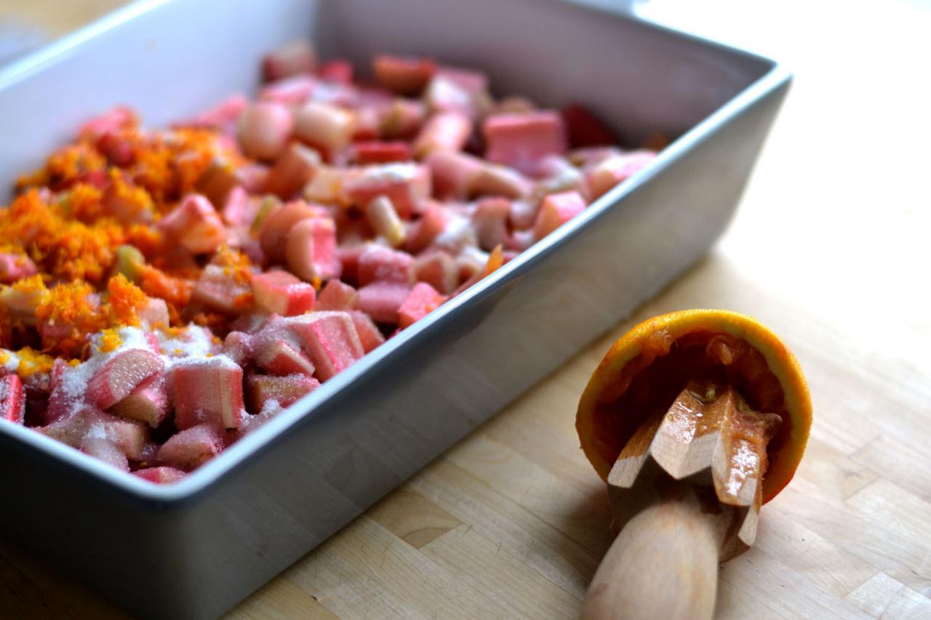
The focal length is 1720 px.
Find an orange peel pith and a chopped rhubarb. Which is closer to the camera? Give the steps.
Orange peel pith: pixel (681, 360), depth ≈ 52.7 cm
Chopped rhubarb: pixel (392, 186), depth ≈ 61.4 cm
Compare the depths: 52.7 < 61.4
Answer: orange peel pith
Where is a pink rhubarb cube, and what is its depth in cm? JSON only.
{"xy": [524, 139], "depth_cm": 66.6}
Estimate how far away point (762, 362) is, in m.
0.511
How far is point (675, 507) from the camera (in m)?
0.495
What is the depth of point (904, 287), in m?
0.632
